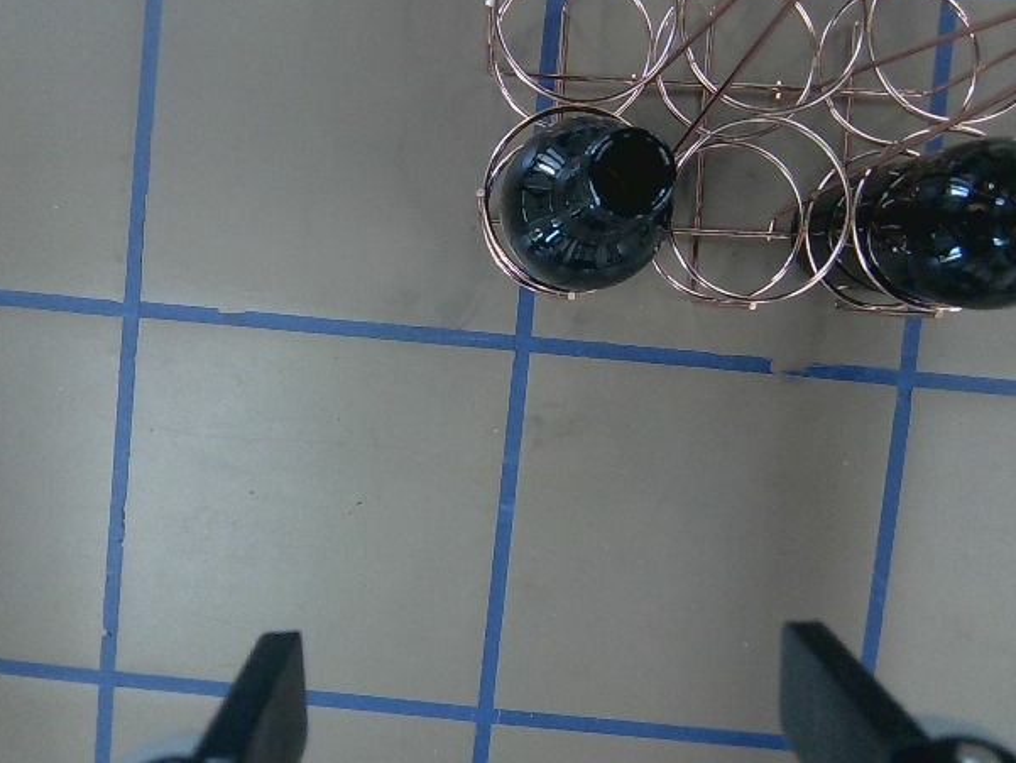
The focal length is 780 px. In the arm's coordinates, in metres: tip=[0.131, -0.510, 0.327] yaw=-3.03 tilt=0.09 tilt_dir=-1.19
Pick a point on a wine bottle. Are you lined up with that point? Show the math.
Wine bottle: pixel (589, 186)
Going straight down, the gripper lands at: (513, 445)
Offset right in the picture ≈ 0.020 m
Offset up in the picture ≈ 0.107 m
Picture right, in the arm's axes = (cos(yaw), sin(yaw)) = (cos(-3.03), sin(-3.03)) = (-0.994, -0.111)
Picture up, in the arm's axes = (-sin(yaw), cos(yaw)) = (0.111, -0.994)
Move = offset right × picture right + offset up × picture up = 0.020 × (-0.994, -0.111) + 0.107 × (0.111, -0.994) = (-0.008, -0.109) m
Target = tip + move = (0.131, -0.510) + (-0.008, -0.109) = (0.123, -0.619) m
Length of the move = √((-0.008)² + (-0.109)²) = 0.109 m
Lined up (within 0.02 m)? 0.109 ≥ 0.02, so no
